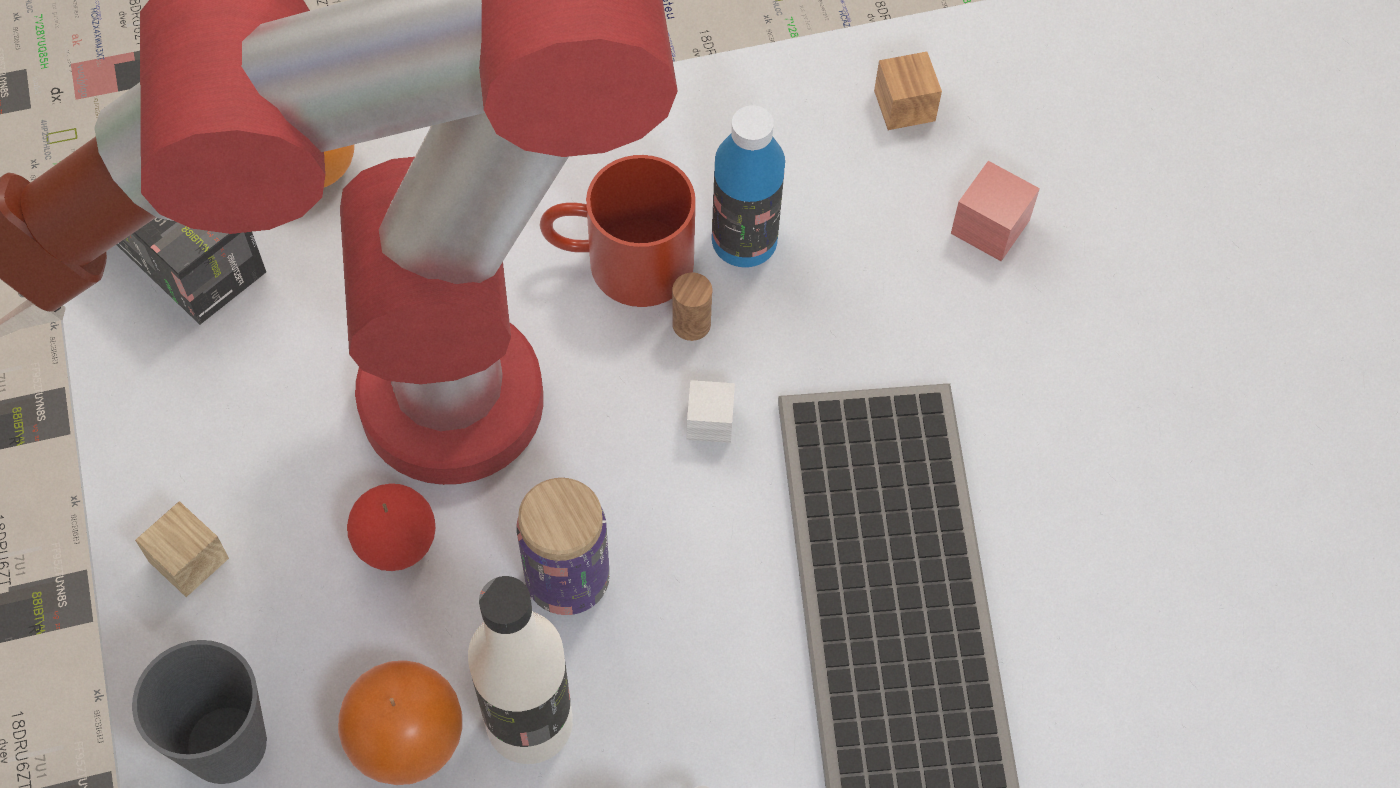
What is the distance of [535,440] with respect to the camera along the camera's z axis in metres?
1.418

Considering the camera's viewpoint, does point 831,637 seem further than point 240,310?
No

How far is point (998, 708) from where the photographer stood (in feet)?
4.311

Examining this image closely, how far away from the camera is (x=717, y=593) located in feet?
4.477

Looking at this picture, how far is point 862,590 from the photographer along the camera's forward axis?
1.349 metres

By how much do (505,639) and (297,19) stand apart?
378mm

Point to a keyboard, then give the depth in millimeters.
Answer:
(894,592), 1352 millimeters

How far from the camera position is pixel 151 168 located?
107.1cm

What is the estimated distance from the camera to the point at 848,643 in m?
1.334

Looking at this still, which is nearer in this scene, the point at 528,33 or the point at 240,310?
the point at 528,33

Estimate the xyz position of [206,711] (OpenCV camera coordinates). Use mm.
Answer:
(-339, 218, 1310)

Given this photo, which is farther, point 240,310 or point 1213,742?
point 240,310

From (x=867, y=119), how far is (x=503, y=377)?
1.263ft

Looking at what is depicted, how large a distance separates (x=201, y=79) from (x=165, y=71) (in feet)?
0.089

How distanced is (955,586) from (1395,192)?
515 millimetres

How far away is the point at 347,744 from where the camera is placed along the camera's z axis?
1253mm

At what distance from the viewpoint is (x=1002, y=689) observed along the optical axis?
132.2cm

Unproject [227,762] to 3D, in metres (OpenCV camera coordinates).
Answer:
(-0.307, 0.240, 1.240)
